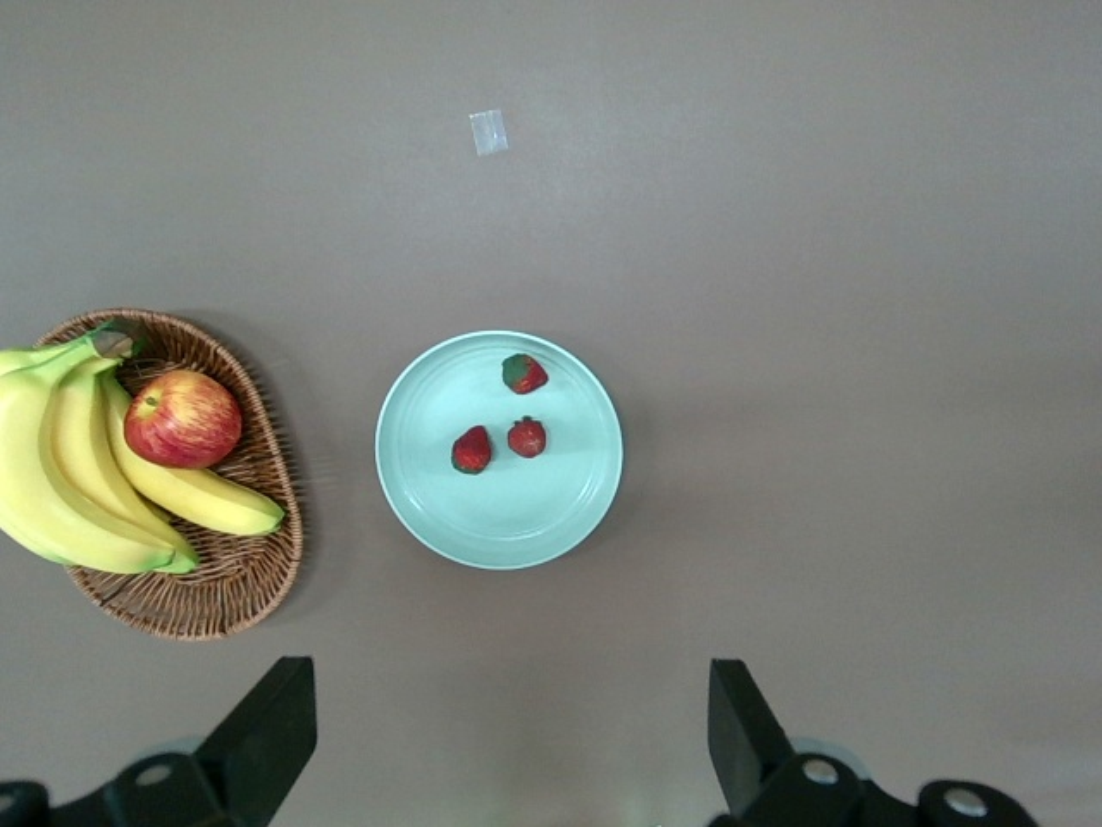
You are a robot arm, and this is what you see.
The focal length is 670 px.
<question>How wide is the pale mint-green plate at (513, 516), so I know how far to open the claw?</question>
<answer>19.8 cm</answer>
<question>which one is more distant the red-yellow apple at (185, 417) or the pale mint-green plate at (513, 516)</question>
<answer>The pale mint-green plate</answer>
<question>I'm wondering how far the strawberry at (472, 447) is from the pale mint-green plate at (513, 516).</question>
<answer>7.7 cm</answer>
